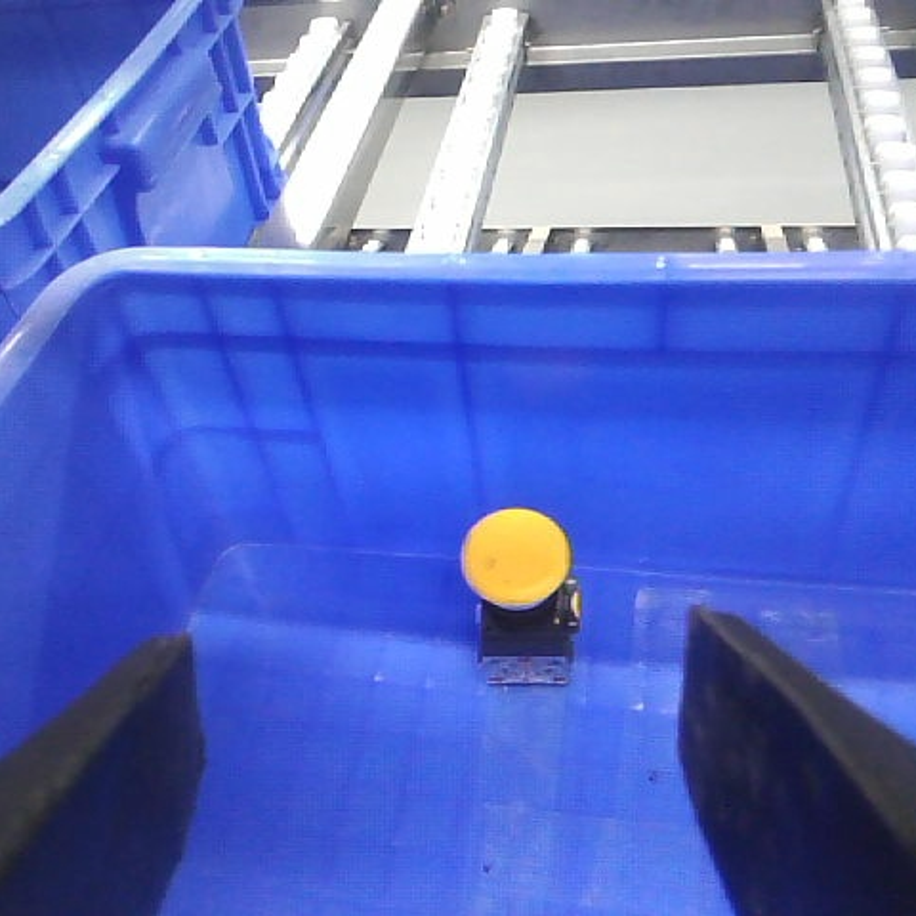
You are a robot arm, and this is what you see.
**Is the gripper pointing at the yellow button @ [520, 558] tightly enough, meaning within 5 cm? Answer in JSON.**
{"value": false}

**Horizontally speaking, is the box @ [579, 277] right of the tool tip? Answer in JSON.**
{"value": true}

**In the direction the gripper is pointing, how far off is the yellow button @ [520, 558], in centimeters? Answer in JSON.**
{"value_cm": 19}

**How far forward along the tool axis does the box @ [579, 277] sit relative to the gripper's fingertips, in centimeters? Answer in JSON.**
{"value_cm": 20}

